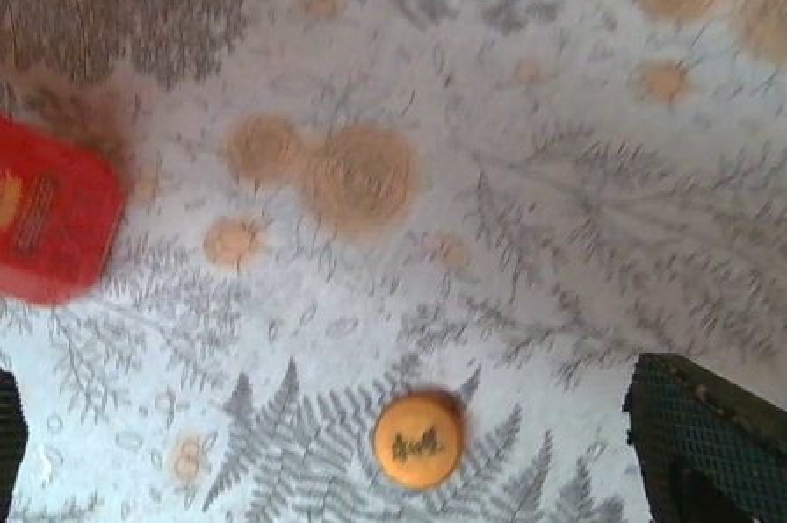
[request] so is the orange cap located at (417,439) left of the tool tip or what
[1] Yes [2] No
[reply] [2]
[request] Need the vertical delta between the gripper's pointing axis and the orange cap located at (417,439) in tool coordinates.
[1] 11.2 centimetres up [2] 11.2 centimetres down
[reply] [2]
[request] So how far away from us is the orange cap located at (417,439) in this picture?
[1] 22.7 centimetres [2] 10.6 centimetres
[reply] [1]
